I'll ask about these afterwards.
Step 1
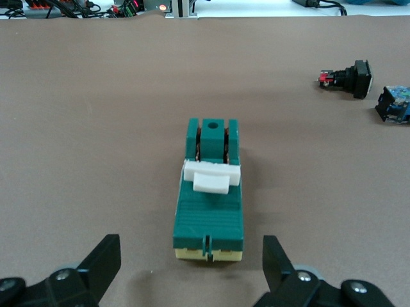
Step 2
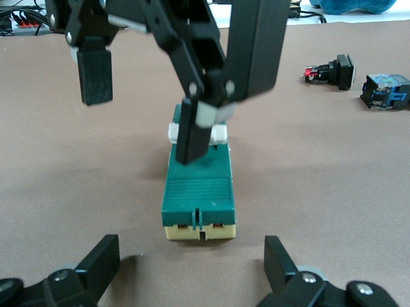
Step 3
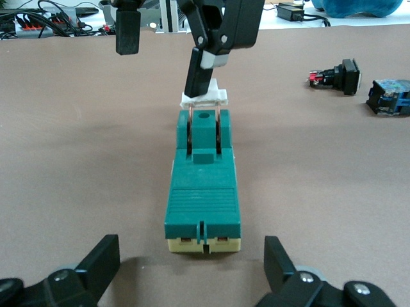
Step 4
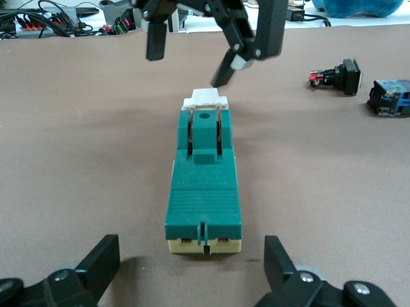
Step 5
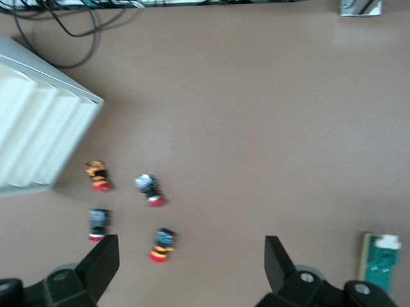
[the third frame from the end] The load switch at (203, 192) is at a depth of 0.150m.
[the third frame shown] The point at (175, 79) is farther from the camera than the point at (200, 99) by 0.173m.
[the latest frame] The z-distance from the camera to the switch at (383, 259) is 0.497m.
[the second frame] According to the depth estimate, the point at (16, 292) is 0.097m from the camera.
